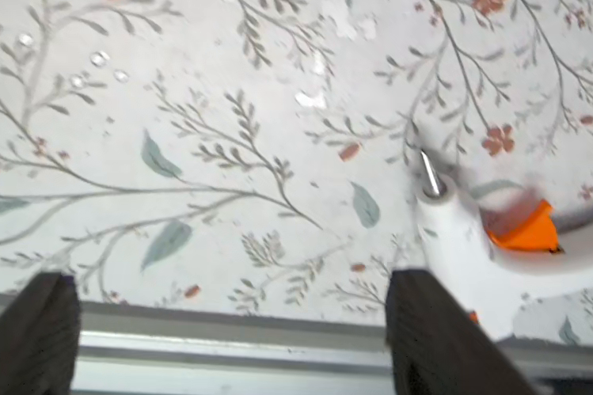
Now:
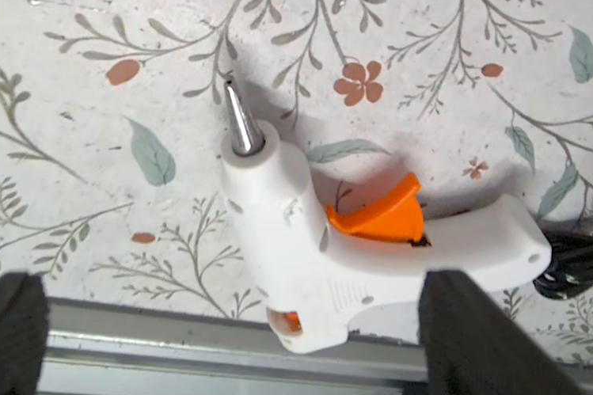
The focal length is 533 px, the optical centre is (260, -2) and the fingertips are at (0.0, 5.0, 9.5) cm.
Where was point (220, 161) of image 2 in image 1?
[412, 204]
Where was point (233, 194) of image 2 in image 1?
[429, 224]
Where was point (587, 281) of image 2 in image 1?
out of view
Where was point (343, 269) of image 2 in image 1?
[508, 274]
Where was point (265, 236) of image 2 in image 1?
[453, 253]
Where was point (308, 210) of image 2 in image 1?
[479, 232]
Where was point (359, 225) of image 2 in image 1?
[511, 241]
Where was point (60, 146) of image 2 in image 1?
[309, 206]
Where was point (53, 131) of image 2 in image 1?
[305, 195]
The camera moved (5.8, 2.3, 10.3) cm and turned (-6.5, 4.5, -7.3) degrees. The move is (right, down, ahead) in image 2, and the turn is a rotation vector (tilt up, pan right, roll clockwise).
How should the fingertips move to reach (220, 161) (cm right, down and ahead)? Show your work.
Same point in image 1: (412, 204)
Lens distortion: small
Corrected for the turn = (412, 204) rotated by (6.5, -4.5, 7.3) degrees = (341, 148)
Disparity in x = 341 - 220 = 121 px
Pixels from centre = 341 - 260 = 81 px
Depth = (focal length * move right - pixels from centre * move ahead) / disparity = (533 * 5.8 - 81 * 10.3) / 121 = (3091.4 - 834.3) / 121 = 2257.1 / 121 = 18.7 cm
Right of the camera: about -1.4 cm
Down from the camera: about 5.4 cm
From the fingertips = (right, down, depth) - fingertips = (-1.4, 5.4, 18.7) - (0.0, 5.0, 9.5) = (-1.4, 0.4, 9.2) cm
Between the fingers? no
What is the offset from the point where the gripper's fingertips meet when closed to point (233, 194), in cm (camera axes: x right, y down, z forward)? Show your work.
Same point in image 1: (429, 224)
Lens distortion: small
Corrected for the turn = (429, 224) rotated by (6.5, -4.5, 7.3) degrees = (354, 168)
Disparity in x = 354 - 233 = 121 px
Pixels from centre = 354 - 260 = 94 px
Depth = (focal length * move right - pixels from centre * move ahead) / disparity = (533 * 5.8 - 94 * 10.3) / 121 = (3091.4 - 968.2) / 121 = 2123.2 / 121 = 17.5 cm
Right of the camera: about -0.9 cm
Down from the camera: about 6.0 cm
From the fingertips = (right, down, depth) - fingertips = (-0.9, 6.0, 17.5) - (0.0, 5.0, 9.5) = (-0.9, 1.0, 8.0) cm
Between the fingers? no
